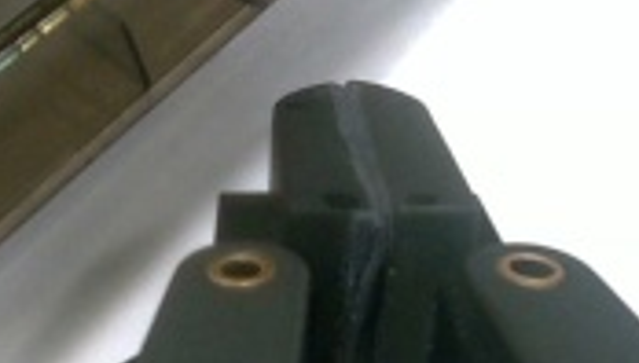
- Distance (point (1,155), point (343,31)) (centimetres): 7
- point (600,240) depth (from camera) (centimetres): 13
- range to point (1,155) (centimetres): 13
